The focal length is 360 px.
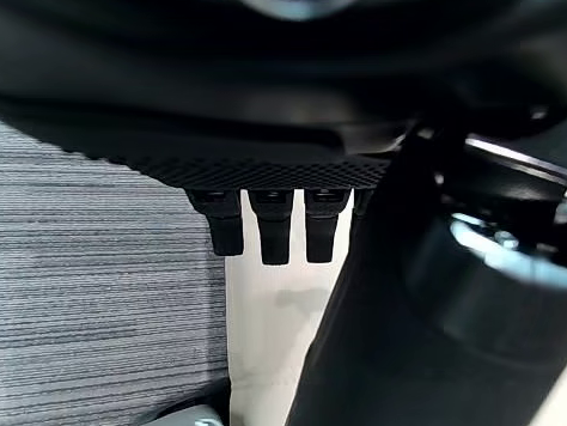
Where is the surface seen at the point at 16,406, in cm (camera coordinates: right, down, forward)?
(-38.3, 27.8, 53.5)

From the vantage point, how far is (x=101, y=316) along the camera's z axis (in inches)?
23.23

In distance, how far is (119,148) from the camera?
0.216ft

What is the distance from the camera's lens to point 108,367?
22.40 inches

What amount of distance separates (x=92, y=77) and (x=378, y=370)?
0.218 ft

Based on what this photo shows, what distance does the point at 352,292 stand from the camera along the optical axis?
0.232ft

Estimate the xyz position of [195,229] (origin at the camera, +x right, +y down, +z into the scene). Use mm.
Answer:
(-156, 30, 658)

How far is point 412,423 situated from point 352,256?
33 mm

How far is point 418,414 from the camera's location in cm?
6.4

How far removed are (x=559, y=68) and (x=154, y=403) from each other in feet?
2.128

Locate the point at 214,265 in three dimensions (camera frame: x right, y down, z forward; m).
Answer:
(-0.120, 0.092, 0.645)

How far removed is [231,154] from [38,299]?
647 mm

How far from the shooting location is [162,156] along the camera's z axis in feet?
0.228

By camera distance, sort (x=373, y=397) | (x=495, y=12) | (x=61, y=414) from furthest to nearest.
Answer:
(x=61, y=414) > (x=373, y=397) > (x=495, y=12)

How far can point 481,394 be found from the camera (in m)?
0.060

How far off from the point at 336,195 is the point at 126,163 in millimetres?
58

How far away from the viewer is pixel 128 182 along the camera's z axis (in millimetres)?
663

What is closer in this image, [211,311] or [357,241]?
[357,241]

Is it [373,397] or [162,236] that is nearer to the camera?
[373,397]

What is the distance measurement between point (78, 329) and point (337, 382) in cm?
62.1

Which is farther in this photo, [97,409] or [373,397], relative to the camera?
[97,409]

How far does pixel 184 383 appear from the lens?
0.580m

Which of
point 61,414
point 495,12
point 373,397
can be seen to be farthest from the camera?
point 61,414
